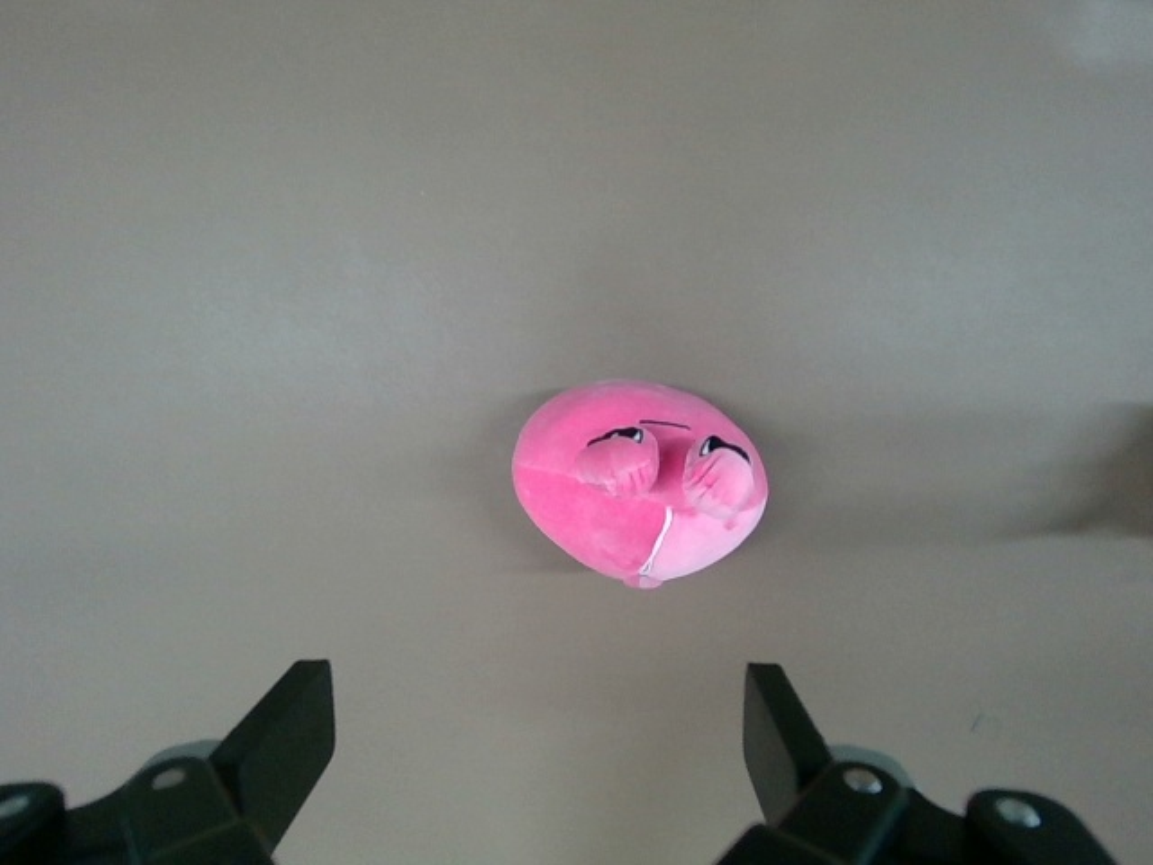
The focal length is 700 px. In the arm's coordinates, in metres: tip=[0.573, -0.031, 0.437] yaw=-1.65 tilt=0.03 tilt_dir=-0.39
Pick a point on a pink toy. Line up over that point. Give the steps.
Pink toy: at (642, 482)
Where the gripper would land: (564, 500)
Offset right in the image ≈ 0.048 m
Offset up in the image ≈ 0.021 m
Image right, in the arm's axes = (cos(yaw), sin(yaw)) = (cos(-1.65), sin(-1.65)) = (-0.079, -0.997)
Image up, in the arm's axes = (-sin(yaw), cos(yaw)) = (0.997, -0.079)
Move = offset right · image right + offset up · image up = 0.048 · (-0.079, -0.997) + 0.021 · (0.997, -0.079) = (0.017, -0.050) m
New position = tip + move = (0.573, -0.031) + (0.017, -0.050) = (0.590, -0.081) m
Distance to move = √(0.017² + (-0.050)²) = 0.053 m
Lined up to begin with (within 0.02 m)? 0.053 ≥ 0.02, so no
